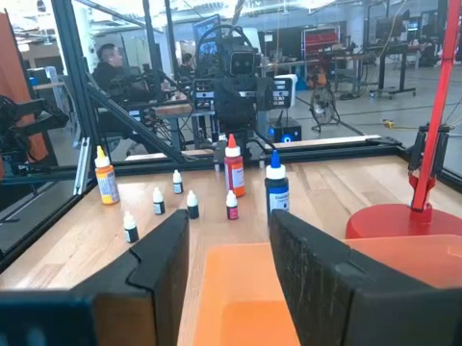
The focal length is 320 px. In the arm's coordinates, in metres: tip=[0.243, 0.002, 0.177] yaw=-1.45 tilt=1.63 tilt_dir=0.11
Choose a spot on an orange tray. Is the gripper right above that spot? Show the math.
Orange tray: at (243, 316)
Spot straight below the gripper: below the image
Offset right in the image ≈ 0.009 m
Offset up in the image ≈ 0.165 m
Image right, in the arm's axes = (cos(yaw), sin(yaw)) = (cos(-1.45), sin(-1.45)) = (0.121, -0.993)
Image up, in the arm's axes = (-sin(yaw), cos(yaw)) = (0.993, 0.121)
Move = offset right * image right + offset up * image up = 0.009 * (0.121, -0.993) + 0.165 * (0.993, 0.121) = (0.165, 0.011) m
Target = tip + move = (0.243, 0.002) + (0.165, 0.011) = (0.408, 0.013) m
Length of the move = sqrt(0.165^2 + 0.011^2) = 0.165 m
Lined up (within 0.02 m)? 0.165 >= 0.02, so no
